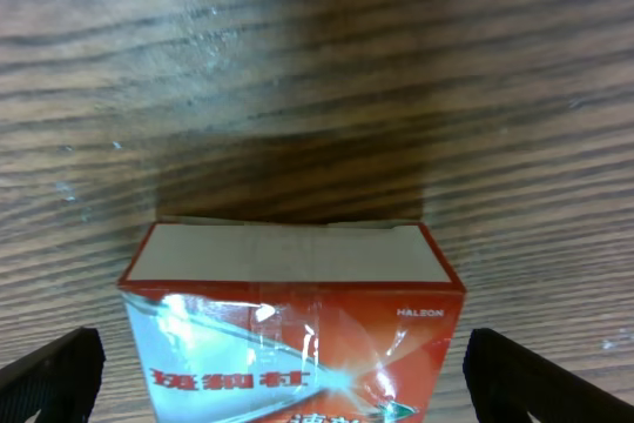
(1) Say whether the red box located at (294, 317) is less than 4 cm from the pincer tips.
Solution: Yes
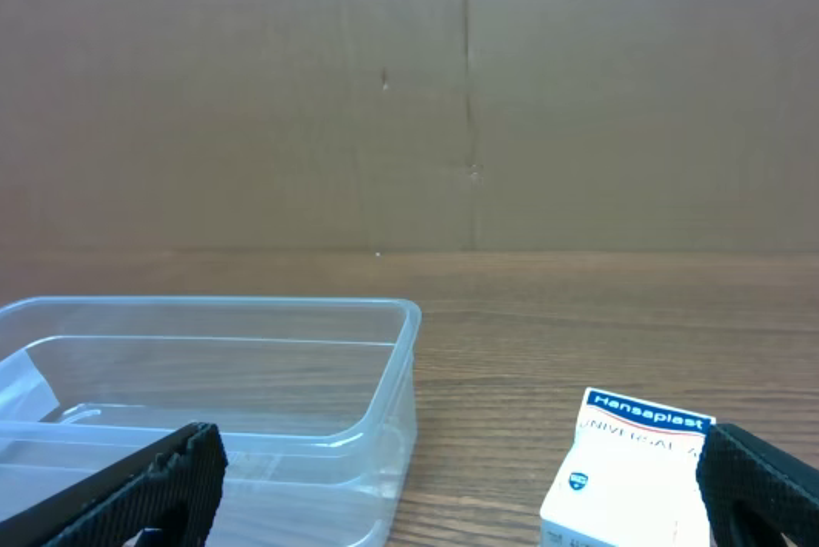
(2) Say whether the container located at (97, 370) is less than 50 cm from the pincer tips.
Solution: Yes
